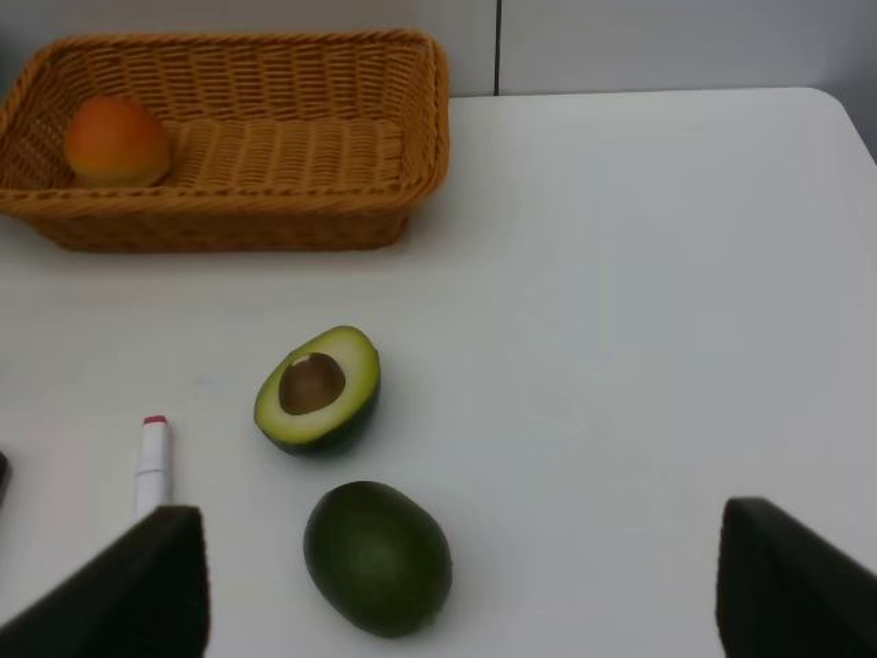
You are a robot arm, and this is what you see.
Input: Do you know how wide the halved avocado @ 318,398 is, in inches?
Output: Approximately 3.0 inches
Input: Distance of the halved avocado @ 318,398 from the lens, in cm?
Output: Approximately 42.9 centimeters
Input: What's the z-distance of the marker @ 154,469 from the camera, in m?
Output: Approximately 0.438 meters
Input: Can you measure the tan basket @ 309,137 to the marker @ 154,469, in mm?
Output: Approximately 303 millimeters
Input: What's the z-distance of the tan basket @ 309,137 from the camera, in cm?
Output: Approximately 64.1 centimeters
